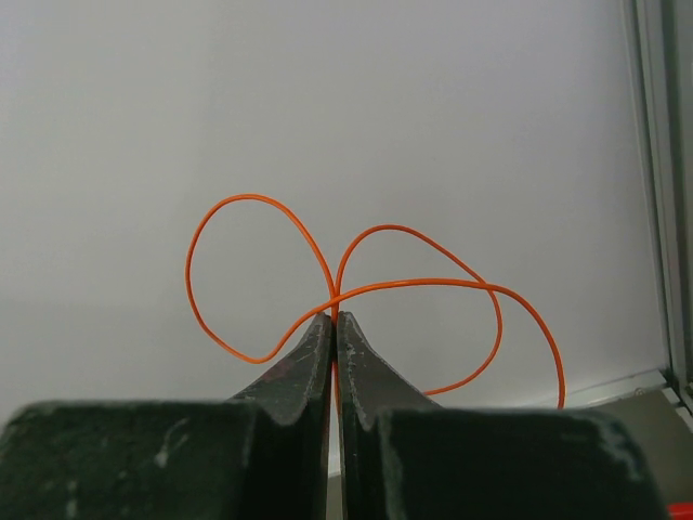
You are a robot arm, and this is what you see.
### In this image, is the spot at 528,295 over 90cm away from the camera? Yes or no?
No.

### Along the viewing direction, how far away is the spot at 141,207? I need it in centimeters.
It's 44cm away.

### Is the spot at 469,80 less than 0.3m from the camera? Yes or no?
No.

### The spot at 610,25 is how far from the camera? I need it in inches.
It's about 13in away.

